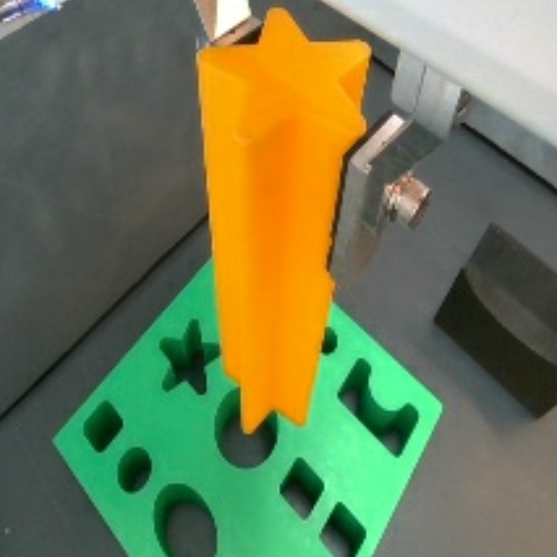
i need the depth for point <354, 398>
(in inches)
15.4 inches.
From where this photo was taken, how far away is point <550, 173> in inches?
21.0 inches.
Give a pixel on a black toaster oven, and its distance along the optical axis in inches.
Black toaster oven not visible.
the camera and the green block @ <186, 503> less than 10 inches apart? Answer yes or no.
No.
